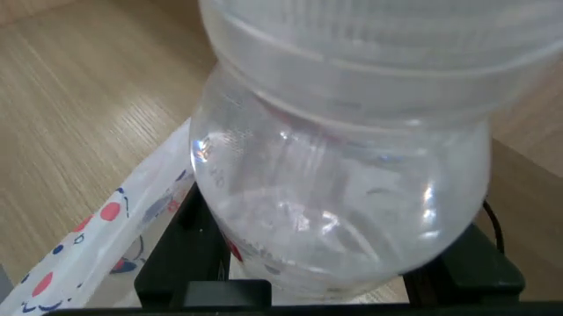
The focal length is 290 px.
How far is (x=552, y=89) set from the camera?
11.82 inches

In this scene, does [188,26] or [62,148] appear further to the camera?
[188,26]

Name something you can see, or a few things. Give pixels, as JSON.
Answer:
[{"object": "bottle", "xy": [343, 175]}]

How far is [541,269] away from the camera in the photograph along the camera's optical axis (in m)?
0.283

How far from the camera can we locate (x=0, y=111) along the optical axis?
1.099 feet

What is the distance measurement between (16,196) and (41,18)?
307mm

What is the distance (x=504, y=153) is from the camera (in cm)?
36.5

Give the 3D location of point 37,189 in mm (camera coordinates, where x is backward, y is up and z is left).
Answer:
(-287, -34, 246)

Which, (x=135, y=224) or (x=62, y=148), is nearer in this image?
(x=135, y=224)

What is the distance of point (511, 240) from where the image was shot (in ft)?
0.981

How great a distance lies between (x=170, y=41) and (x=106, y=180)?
23.4cm

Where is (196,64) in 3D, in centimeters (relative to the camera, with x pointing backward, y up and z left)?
(-40.0, 12.9, 11.7)

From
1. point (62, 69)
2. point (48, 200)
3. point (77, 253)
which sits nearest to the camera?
point (77, 253)

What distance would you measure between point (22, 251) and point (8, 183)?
0.267ft

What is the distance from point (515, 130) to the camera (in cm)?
35.0

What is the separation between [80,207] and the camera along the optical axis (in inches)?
11.00

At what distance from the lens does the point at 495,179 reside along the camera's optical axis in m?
0.344
